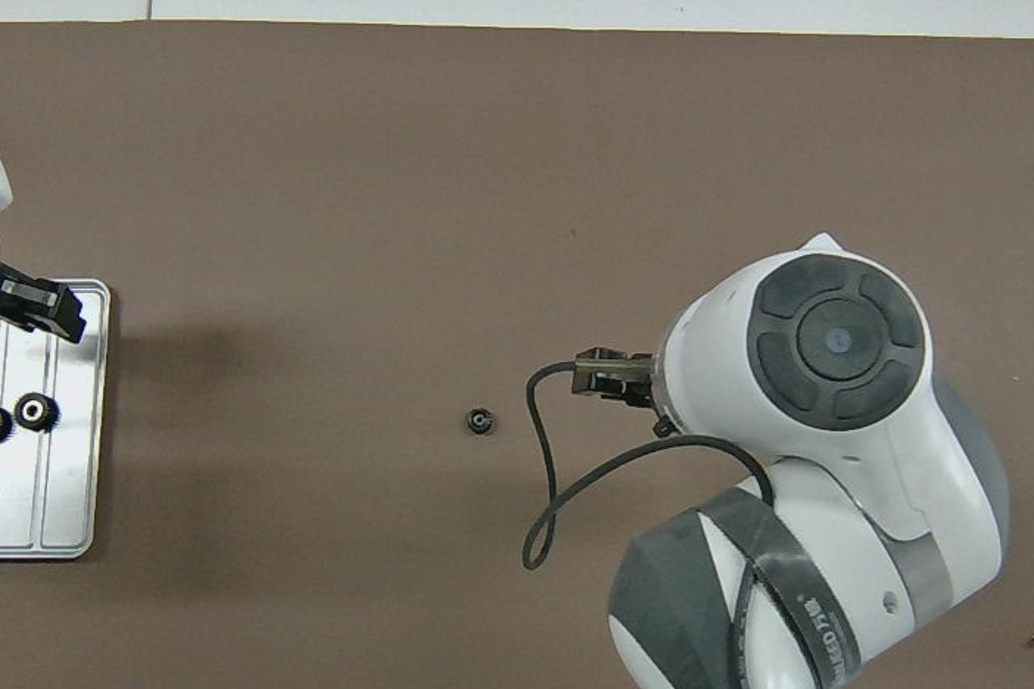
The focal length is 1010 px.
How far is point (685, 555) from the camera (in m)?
0.43
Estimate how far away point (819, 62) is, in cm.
93.1
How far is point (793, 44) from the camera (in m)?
0.93
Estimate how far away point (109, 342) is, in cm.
87.6
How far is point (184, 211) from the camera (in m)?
0.90
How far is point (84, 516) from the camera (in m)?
0.85
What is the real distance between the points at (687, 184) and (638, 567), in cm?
55.0
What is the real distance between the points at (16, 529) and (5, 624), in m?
0.08
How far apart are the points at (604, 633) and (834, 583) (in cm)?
46.1
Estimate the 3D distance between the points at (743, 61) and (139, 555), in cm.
69.3
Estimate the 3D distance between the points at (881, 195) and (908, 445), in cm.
57.6
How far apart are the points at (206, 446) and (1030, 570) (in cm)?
71.6
